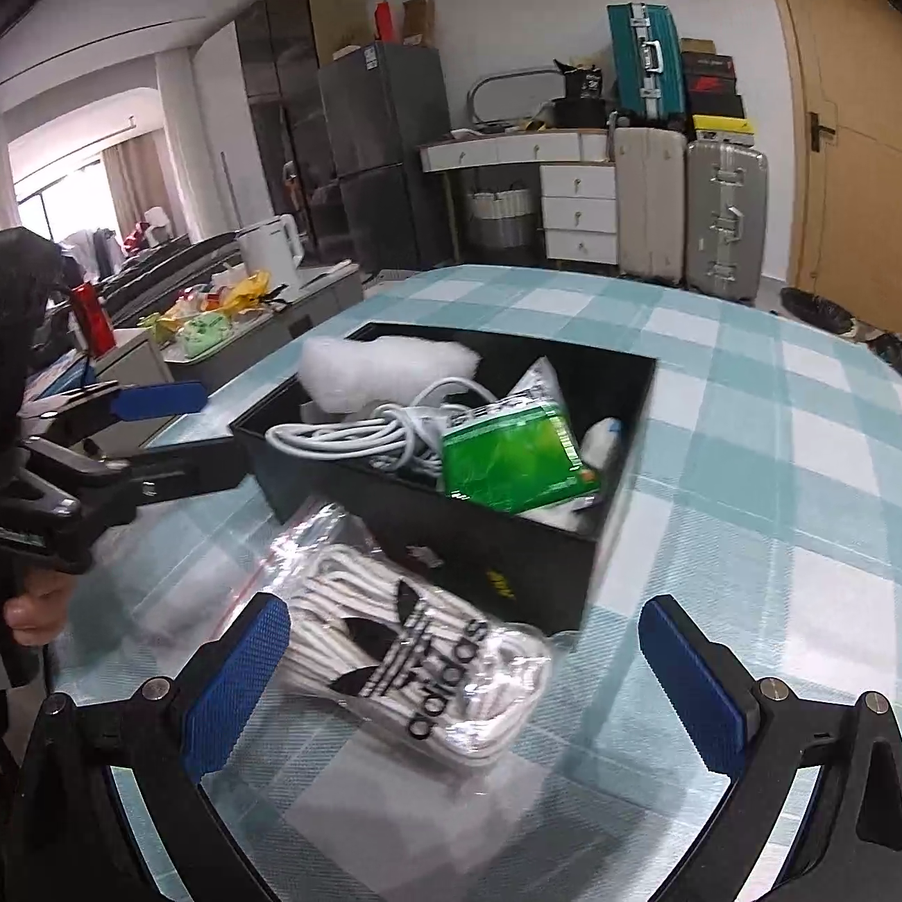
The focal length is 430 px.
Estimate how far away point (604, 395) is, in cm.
21.0
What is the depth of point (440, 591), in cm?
14.3
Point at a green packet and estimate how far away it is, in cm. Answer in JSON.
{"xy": [508, 455], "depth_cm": 16.4}
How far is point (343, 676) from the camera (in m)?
0.12
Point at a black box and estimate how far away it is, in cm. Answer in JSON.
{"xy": [527, 571], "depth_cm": 13.5}
